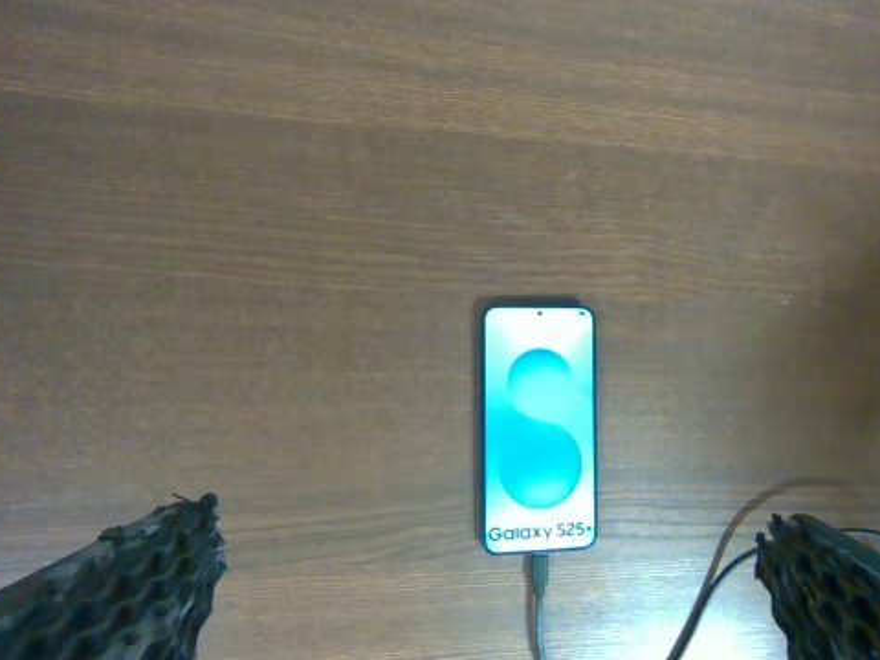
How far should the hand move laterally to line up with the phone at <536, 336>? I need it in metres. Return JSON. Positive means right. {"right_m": 0.021}
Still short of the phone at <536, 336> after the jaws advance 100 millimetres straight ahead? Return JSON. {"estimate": true}
